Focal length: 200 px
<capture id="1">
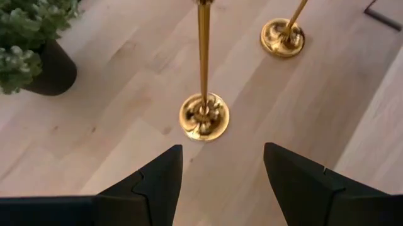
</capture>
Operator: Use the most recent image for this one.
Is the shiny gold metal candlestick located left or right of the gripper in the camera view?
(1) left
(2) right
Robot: 2
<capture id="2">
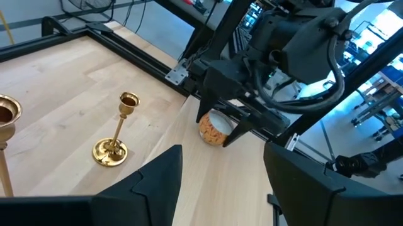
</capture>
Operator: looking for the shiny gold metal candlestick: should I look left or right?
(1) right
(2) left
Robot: 2
